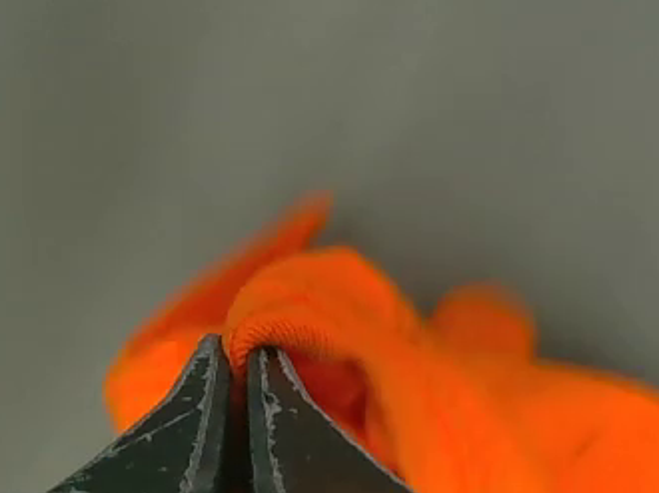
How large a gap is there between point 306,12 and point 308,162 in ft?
0.240

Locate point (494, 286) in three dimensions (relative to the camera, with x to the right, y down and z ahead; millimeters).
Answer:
(77, 19, 378)

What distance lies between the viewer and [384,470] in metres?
0.086

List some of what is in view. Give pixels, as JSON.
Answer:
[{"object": "orange t-shirt", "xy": [472, 402]}]

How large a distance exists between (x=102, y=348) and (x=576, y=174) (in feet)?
0.788

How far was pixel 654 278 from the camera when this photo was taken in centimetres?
38.4

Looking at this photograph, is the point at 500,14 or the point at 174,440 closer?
the point at 174,440

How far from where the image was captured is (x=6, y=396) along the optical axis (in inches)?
14.15

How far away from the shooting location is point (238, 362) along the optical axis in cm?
12.7

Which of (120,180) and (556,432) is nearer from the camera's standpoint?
(556,432)

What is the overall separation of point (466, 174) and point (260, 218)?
0.329 feet

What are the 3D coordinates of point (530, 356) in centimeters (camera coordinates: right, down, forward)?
(9.1, 5.0, 36.7)

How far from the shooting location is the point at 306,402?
10.8 cm

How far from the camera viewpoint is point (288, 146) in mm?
375

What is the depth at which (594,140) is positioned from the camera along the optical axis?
0.385 m

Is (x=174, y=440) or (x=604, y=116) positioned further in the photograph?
(x=604, y=116)

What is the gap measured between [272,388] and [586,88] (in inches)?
12.55

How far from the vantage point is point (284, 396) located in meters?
0.110
